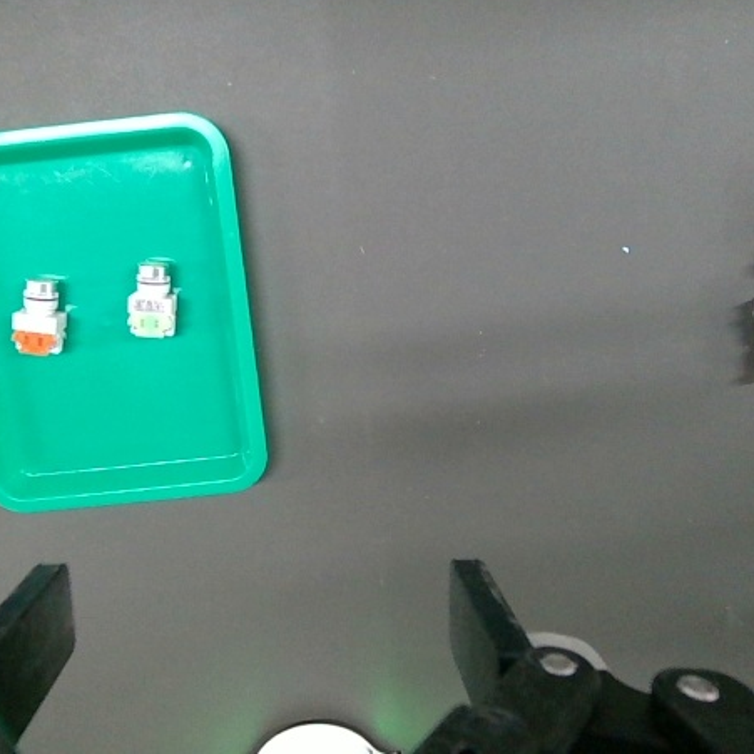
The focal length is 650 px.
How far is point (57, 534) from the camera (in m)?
0.637
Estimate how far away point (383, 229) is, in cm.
56.4
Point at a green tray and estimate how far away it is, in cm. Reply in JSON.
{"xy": [122, 418], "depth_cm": 60.5}
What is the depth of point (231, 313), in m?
0.552
